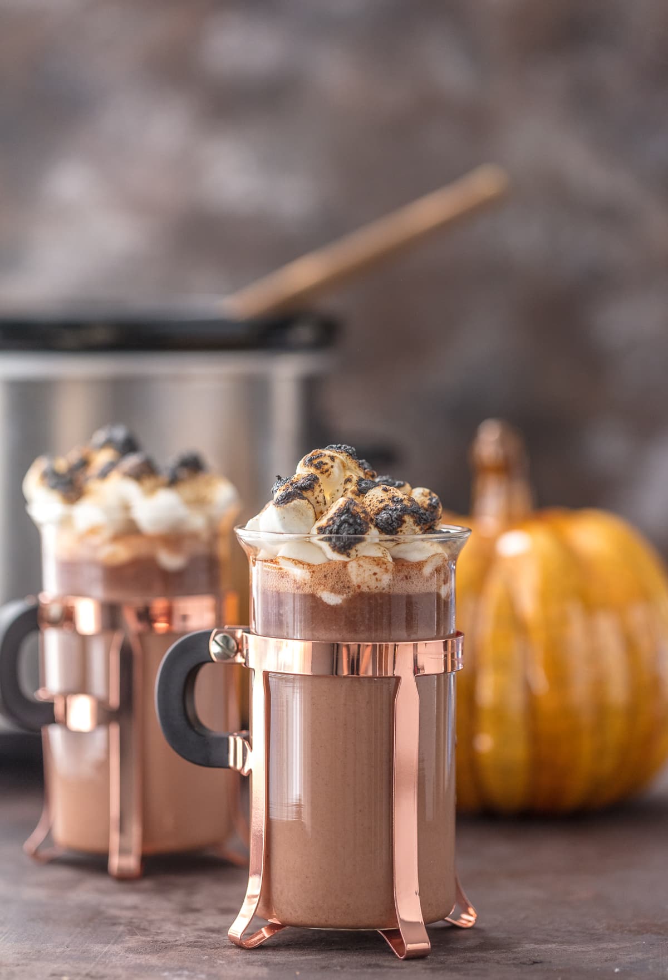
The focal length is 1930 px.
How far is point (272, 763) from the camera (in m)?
0.59
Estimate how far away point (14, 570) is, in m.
0.81
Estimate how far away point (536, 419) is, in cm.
102.3
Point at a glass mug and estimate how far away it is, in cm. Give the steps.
Location: (338, 739)
Edges: (332, 536), (355, 927)
Apparent span = sqrt((355 - 332)^2 + (927 - 536)^2) = 392 px
True span ≈ 11.8 cm
Depth = focal length * true span / apparent span = 1930 * 11.8 / 392 = 58.1 cm
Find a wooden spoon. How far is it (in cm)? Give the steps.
Location: (367, 246)
Edges: (230, 315), (506, 174)
Apparent span = sqrt((506 - 230)^2 + (315 - 174)^2) = 310 px
True span ≈ 13.5 cm
Depth = focal length * true span / apparent span = 1930 * 13.5 / 310 = 84.0 cm
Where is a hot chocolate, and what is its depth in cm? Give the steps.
Location: (347, 723)
Edges: (350, 449), (354, 927)
Apparent span = sqrt((354 - 350)^2 + (927 - 449)^2) = 478 px
True span ≈ 14.4 cm
Depth = focal length * true span / apparent span = 1930 * 14.4 / 478 = 58.1 cm
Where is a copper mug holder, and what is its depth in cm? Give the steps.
Location: (259, 752)
Edges: (220, 629), (458, 926)
Apparent span = sqrt((458 - 220)^2 + (926 - 629)^2) = 381 px
True span ≈ 11.6 cm
Depth = focal length * true span / apparent span = 1930 * 11.6 / 381 = 58.8 cm
